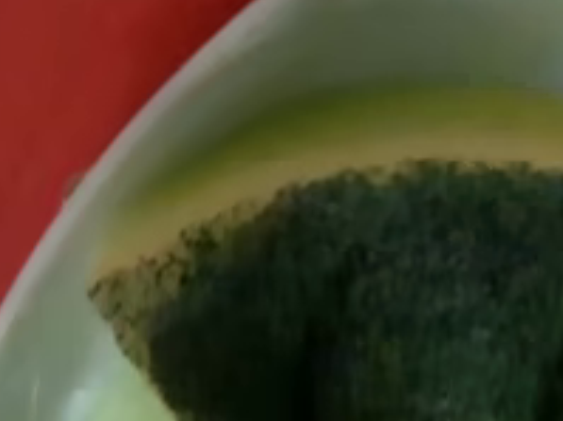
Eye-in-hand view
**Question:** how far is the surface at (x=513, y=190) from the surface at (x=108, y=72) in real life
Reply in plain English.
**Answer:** I'd say 44 mm.

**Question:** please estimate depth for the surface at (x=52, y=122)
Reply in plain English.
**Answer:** Somewhere near 97 mm.

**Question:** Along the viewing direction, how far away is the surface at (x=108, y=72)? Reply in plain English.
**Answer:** Roughly 96 mm.

